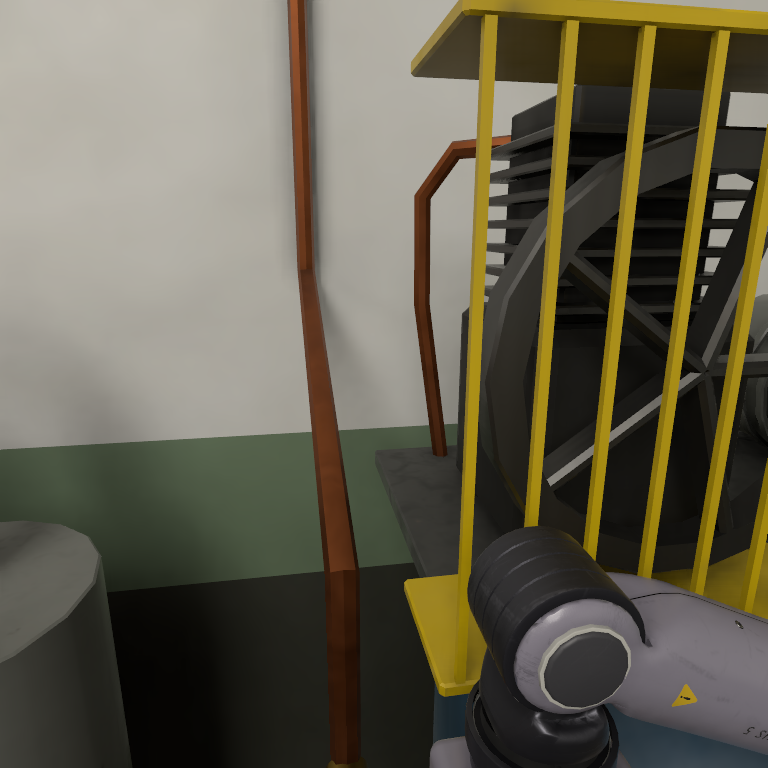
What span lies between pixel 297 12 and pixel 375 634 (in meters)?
1.112

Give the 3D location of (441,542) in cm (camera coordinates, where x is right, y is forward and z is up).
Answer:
(5.2, 51.6, -14.5)

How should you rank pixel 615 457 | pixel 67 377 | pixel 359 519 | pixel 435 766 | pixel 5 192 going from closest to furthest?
pixel 435 766 < pixel 615 457 < pixel 5 192 < pixel 67 377 < pixel 359 519

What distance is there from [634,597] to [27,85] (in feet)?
3.256

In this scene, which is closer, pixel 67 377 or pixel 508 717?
pixel 508 717

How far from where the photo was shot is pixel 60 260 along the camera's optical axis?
2.898 ft

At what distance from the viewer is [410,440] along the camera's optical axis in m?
1.065

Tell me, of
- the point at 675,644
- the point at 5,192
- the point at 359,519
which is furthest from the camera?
the point at 359,519

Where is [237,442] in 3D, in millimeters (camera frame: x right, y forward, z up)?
(-261, 1009, -104)

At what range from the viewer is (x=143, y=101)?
84.6cm

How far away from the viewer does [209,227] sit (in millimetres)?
908

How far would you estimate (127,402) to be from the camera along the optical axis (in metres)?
0.958

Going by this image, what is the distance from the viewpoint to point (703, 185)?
297 millimetres

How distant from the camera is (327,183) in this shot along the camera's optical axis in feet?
3.021

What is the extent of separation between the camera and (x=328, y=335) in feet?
3.236

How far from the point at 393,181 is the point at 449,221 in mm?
117

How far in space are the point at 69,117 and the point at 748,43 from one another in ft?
2.871

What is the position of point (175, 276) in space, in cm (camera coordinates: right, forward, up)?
(-33.8, 91.8, 17.4)

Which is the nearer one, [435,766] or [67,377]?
[435,766]

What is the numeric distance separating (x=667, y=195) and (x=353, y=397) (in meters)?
0.673

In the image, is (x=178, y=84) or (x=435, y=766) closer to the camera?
(x=435, y=766)

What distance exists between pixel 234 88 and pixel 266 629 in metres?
0.970

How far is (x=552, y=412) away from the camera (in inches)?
17.59
